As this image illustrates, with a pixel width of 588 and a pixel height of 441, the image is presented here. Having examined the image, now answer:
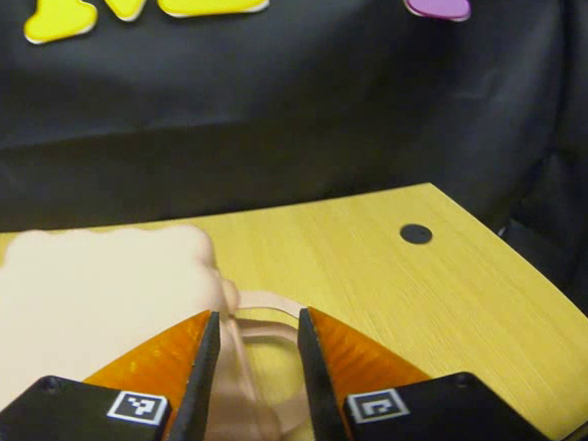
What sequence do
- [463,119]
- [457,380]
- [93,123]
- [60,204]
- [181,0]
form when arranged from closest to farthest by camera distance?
1. [457,380]
2. [181,0]
3. [93,123]
4. [60,204]
5. [463,119]

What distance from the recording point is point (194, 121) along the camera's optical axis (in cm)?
39.1

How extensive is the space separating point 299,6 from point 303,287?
1.342 ft

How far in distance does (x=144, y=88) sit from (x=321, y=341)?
387mm

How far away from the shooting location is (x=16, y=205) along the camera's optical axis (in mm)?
386

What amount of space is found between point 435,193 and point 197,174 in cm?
42.0

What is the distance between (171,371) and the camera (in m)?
0.089

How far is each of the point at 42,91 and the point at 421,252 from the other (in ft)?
1.917

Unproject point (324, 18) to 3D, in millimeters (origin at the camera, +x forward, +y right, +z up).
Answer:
(344, 48, 301)

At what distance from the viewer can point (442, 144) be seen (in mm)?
535

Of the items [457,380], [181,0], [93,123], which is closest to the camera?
[457,380]

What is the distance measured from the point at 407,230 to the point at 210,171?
312mm

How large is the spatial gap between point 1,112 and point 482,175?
0.873 m

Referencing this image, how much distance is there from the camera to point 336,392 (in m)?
0.082

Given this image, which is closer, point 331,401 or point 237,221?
point 331,401

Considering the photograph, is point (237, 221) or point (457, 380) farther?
point (237, 221)

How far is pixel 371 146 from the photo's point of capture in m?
0.501

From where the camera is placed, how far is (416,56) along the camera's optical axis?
0.412 meters

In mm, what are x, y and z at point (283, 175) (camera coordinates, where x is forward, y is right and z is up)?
(492, -16, 79)

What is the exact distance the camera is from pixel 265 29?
0.337 m

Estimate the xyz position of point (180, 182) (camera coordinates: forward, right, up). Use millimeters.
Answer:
(450, -168, 61)

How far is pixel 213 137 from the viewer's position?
0.415 metres
